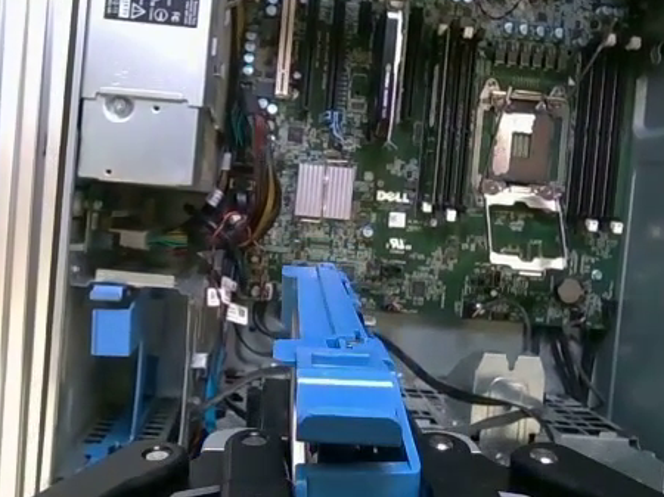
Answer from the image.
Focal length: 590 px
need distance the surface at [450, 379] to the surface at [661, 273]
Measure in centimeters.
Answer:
approx. 17.6 cm
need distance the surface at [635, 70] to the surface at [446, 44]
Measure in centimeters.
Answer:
approx. 16.0 cm
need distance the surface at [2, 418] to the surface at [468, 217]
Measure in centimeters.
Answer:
approx. 42.4 cm
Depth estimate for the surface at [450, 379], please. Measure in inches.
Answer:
approx. 17.5 in
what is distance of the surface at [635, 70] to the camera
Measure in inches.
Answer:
approx. 19.5 in
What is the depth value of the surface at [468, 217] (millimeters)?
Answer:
approx. 487 mm
